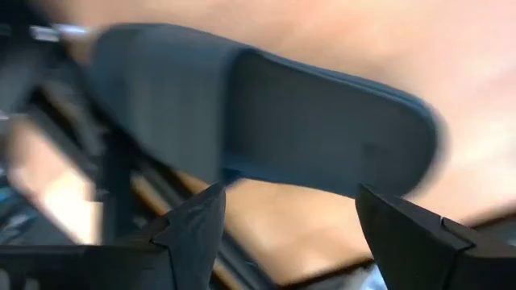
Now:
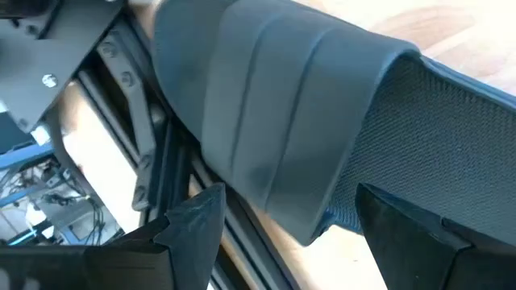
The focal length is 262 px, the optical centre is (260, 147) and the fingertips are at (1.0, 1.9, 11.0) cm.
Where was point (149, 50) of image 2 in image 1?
[86, 75]
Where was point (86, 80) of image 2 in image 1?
[35, 109]
